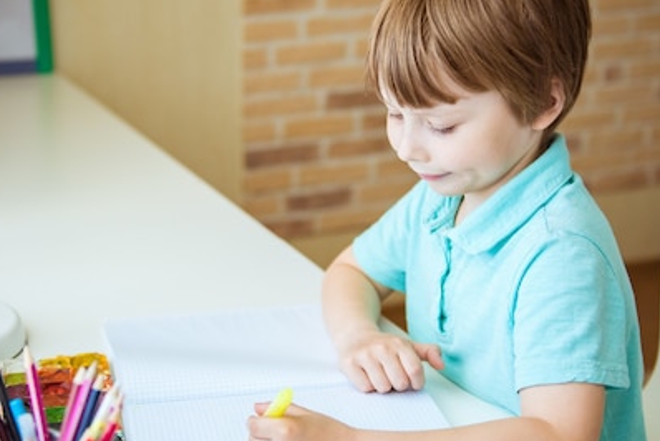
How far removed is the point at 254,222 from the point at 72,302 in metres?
0.34

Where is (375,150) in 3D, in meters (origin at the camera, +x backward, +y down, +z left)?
(-2.72, -0.18, -0.12)

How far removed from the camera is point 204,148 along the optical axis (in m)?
2.57

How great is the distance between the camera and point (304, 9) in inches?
99.5

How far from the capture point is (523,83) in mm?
950

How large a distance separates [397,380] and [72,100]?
141 centimetres

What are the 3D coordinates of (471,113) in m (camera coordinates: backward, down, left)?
(-0.96, -0.10, -0.13)

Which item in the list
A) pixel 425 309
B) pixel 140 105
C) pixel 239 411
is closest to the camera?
pixel 239 411

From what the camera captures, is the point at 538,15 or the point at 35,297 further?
the point at 35,297

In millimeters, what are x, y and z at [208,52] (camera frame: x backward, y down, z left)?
(-2503, -395, 286)

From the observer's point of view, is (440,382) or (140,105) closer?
(440,382)

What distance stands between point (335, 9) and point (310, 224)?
54cm

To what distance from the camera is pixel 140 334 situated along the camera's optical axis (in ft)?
3.46

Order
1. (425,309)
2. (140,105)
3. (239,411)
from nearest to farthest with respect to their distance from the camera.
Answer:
(239,411)
(425,309)
(140,105)

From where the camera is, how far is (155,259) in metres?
1.30

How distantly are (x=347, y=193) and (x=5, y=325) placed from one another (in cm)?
174

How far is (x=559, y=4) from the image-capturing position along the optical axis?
0.97m

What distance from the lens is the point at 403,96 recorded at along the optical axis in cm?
97

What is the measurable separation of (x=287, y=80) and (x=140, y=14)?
1.26ft

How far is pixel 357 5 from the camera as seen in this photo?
2.57 meters

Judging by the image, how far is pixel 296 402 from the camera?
931 millimetres

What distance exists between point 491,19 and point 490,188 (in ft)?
0.58
